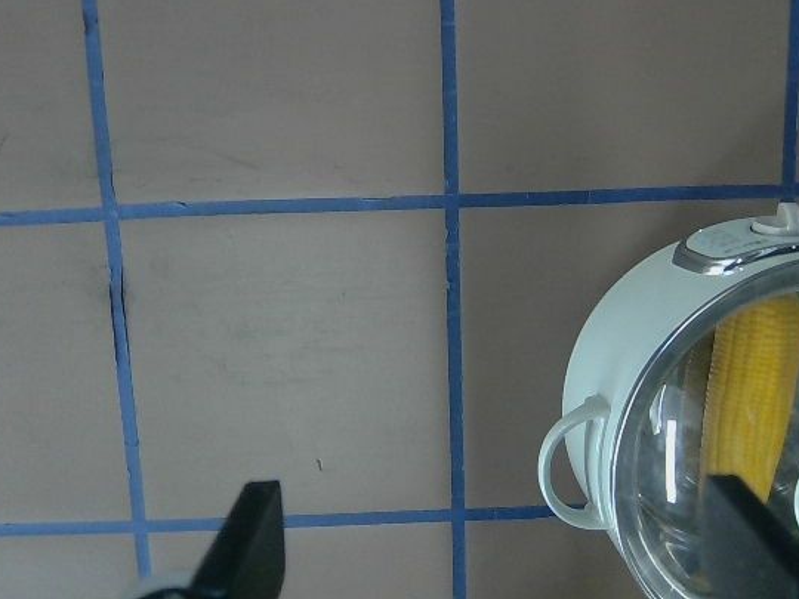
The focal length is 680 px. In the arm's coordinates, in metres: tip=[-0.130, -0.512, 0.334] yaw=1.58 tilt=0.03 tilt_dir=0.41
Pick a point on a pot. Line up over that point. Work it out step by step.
Pot: pixel (622, 336)
Spot straight below the gripper: (445, 266)
Offset right in the picture ≈ 0.103 m
Offset up in the picture ≈ -0.029 m
Picture right, in the arm's axes = (cos(yaw), sin(yaw)) = (cos(1.58), sin(1.58)) = (-0.009, 1.000)
Picture up, in the arm's axes = (-sin(yaw), cos(yaw)) = (-1.000, -0.009)
Move = offset right · picture right + offset up · picture up = 0.103 · (-0.009, 1.000) + (-0.029) · (-1.000, -0.009) = (0.028, 0.103) m
New position = tip + move = (-0.130, -0.512) + (0.028, 0.103) = (-0.102, -0.409) m
Distance to move = √(0.028² + 0.103²) = 0.107 m
Lined up before moving (within 0.02 m)? 0.107 ≥ 0.02, so no
